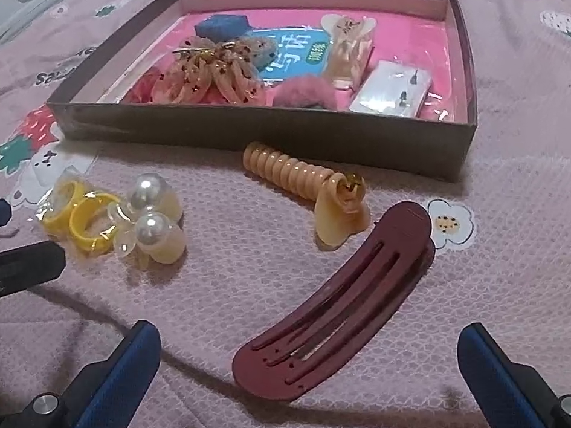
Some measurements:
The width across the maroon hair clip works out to 3.2 centimetres.
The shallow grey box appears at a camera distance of 19.8 centimetres.
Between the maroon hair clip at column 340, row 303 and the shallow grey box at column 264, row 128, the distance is 10.3 centimetres.
